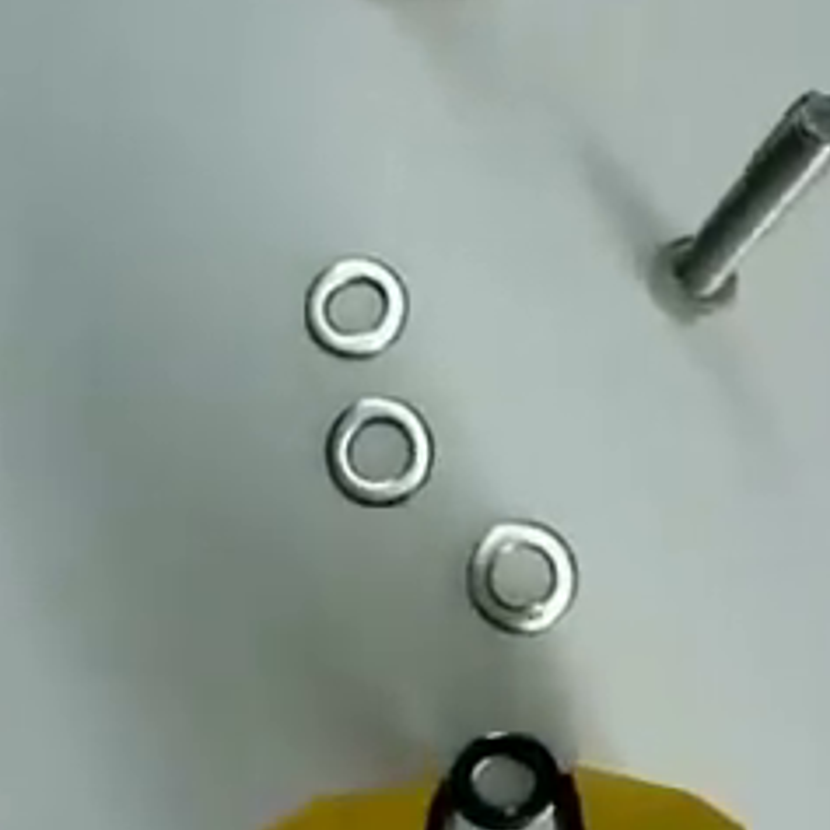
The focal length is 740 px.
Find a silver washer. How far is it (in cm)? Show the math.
Pixel: (372, 415)
Edge pixels: (342, 414), (416, 488)
Size in the image = √((416 − 342)² + (488 − 414)²) = 105 px
Actual size ≈ 1.9 cm
Depth = focal length × actual size ÷ size in the image = 740 × 1.9 ÷ 105 = 13.4 cm
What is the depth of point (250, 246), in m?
0.14
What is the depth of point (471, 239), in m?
0.14
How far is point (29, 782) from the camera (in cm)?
11.8
